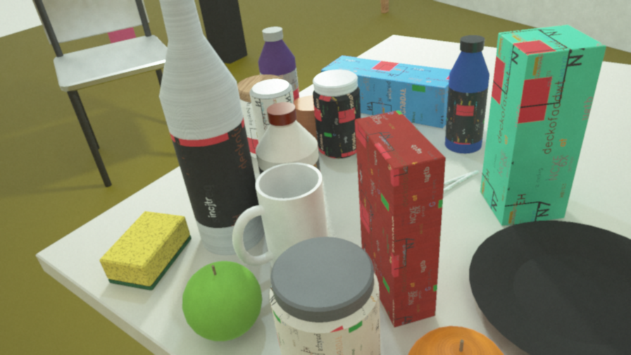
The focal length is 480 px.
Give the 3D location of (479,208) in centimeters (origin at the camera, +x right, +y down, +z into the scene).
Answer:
(19.6, 3.6, 57.5)

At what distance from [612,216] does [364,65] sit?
0.434 m

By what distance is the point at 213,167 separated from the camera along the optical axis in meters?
0.483

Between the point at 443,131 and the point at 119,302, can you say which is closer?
the point at 119,302

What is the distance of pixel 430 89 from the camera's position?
0.718 m

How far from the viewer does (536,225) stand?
20.46 inches

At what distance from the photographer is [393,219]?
14.71 inches

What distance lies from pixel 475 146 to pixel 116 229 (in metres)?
0.490

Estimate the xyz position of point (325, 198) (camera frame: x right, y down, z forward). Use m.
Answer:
(0.013, 0.028, 0.619)

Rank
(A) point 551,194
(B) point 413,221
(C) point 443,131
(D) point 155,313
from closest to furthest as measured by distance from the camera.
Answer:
(B) point 413,221 < (D) point 155,313 < (A) point 551,194 < (C) point 443,131

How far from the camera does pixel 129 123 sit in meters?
2.526

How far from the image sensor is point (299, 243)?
38.4 centimetres

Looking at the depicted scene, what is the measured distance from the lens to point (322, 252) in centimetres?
37.2

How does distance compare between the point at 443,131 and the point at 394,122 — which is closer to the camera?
the point at 394,122

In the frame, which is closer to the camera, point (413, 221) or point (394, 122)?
point (413, 221)

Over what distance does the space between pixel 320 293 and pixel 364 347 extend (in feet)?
0.195

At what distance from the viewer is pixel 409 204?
369 millimetres

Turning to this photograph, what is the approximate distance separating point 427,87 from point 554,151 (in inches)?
10.31

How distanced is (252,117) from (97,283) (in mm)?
287

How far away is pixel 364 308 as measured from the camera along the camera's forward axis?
344 mm

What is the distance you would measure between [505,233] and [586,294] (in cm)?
9.5

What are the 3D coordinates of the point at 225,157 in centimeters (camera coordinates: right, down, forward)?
(-8.9, -2.0, 48.2)

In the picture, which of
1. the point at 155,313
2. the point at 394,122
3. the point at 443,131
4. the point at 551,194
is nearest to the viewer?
the point at 394,122
